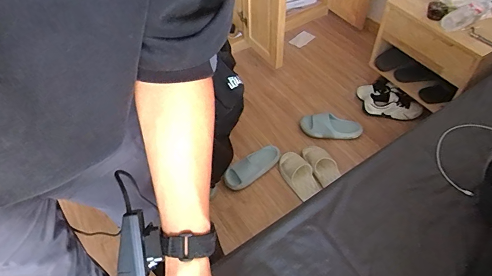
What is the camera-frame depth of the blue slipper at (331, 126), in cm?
161.9
